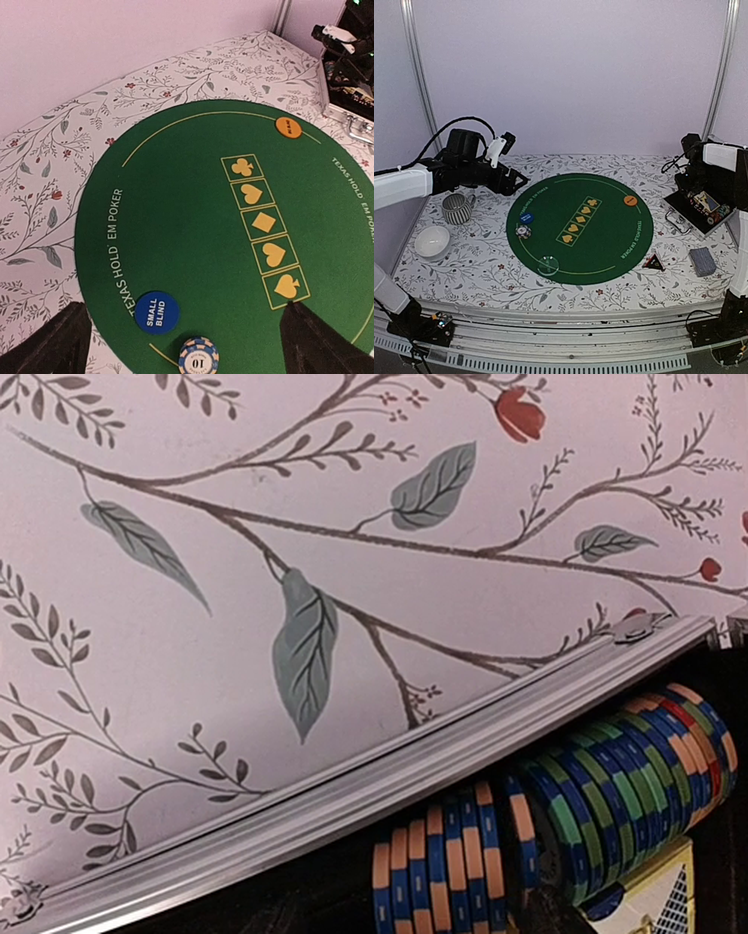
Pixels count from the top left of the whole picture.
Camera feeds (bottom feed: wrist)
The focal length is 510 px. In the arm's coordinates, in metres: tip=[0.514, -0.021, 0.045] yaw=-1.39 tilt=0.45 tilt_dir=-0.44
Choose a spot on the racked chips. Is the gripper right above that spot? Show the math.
Racked chips: at (449, 873)
Going straight down, the gripper lands at: (413, 912)
Gap right in the image ~ 0.006 m
Gap up in the image ~ 0.011 m
Image right, in the arm's axes = (cos(yaw), sin(yaw)) = (cos(-1.39), sin(-1.39)) = (0.180, -0.984)
Image up, in the arm's axes = (-sin(yaw), cos(yaw)) = (0.984, 0.180)
Move = gap right * image right + gap up * image up = 0.006 * (0.180, -0.984) + 0.011 * (0.984, 0.180) = (0.012, -0.004) m
Target = tip + move = (0.514, -0.021) + (0.012, -0.004) = (0.526, -0.025) m
Length of the move = sqrt(0.012**2 + (-0.004)**2) = 0.013 m
Lined up (within 0.02 m)? 0.013 < 0.02, so yes
